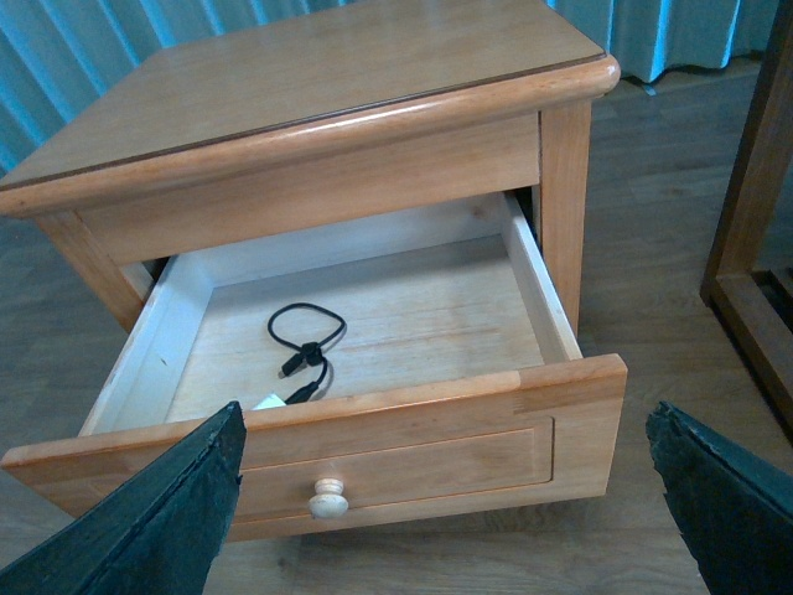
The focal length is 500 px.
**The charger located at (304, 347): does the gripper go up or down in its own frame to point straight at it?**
down

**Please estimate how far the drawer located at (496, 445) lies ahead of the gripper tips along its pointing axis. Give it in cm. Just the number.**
14.1

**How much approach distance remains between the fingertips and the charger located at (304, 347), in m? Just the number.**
0.294

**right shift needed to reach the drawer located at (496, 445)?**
yes

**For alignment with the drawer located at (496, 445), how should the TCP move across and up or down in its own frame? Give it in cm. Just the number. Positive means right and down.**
5.2, 15.6

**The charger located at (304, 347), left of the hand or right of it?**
left

